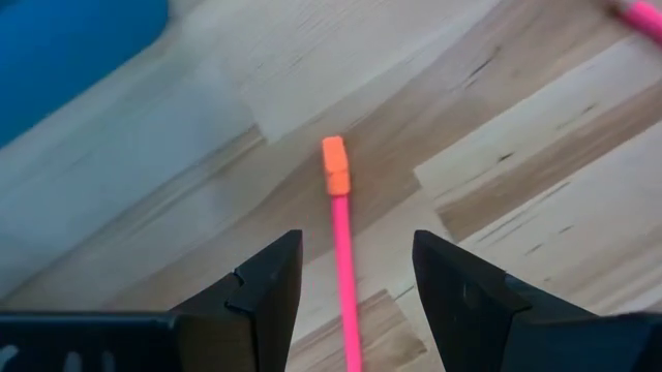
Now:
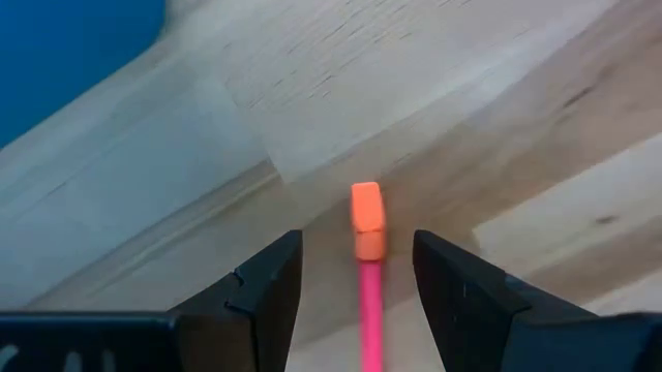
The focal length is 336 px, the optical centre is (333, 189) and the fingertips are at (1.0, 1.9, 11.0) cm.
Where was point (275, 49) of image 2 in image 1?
[257, 38]
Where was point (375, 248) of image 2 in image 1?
[343, 185]
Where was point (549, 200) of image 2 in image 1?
[467, 144]
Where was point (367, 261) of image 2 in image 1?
[337, 196]
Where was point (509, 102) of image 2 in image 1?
[432, 75]
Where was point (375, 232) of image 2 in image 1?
[341, 173]
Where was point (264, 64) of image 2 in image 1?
[249, 51]
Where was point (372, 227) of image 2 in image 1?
[339, 170]
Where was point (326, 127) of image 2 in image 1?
[300, 98]
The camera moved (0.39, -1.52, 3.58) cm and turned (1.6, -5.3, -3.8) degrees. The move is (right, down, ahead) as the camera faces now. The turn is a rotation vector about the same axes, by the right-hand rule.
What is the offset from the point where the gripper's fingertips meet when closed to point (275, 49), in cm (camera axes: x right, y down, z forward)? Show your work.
Match in image 1: (257, 38)
Lens distortion: small
Corrected for the turn = (257, 38) rotated by (-1.6, 5.3, 3.8) degrees = (299, 48)
Parallax in x = 299 − 275 = 24 px
Pixels from centre = 299 − 333 = -34 px
Depth = (focal length × move right − pixels from centre × move ahead) ÷ parallax = (336 × 0.39 − (-34) × 3.58) ÷ 24 = (131.04 − (-121.72)) ÷ 24 = 252.76 ÷ 24 = 10.5 cm
Right of the camera = (x − centre x) × depth ÷ focal length = (275 − 333) × 10.5 ÷ 336 = -1.8 cm
Down from the camera = (y − centre y) × depth ÷ focal length = (49 − 189) × 10.5 ÷ 336 = -4.4 cm
From the fingertips = (right, down, depth) − fingertips = (-1.8, -4.4, 10.5) − (1.0, 1.9, 11.0) = (-2.8, -6.3, -0.5) cm
Between the fingers? no
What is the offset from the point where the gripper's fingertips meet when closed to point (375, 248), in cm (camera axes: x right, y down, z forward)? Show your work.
Match in image 1: (343, 185)
Lens distortion: small
Corrected for the turn = (343, 185) rotated by (-1.6, 5.3, 3.8) degrees = (374, 196)
Parallax in y = 196 − 248 = -52 px
Pixels from centre = 196 − 189 = 7 px
Depth = (focal length × move down − pixels from centre × move ahead) ÷ parallax = (336 × (-1.52) − 7 × 3.58) ÷ (-52) = (-510.72 − 25.06) ÷ (-52) = -535.78 ÷ (-52) = 10.3 cm
Right of the camera = (x − centre x) × depth ÷ focal length = (375 − 333) × 10.3 ÷ 336 = 1.3 cm
Down from the camera = (y − centre y) × depth ÷ focal length = (248 − 189) × 10.3 ÷ 336 = 1.8 cm
From the fingertips = (right, down, depth) − fingertips = (1.3, 1.8, 10.3) − (1.0, 1.9, 11.0) = (0.3, -0.1, -0.7) cm
Between the fingers? yes
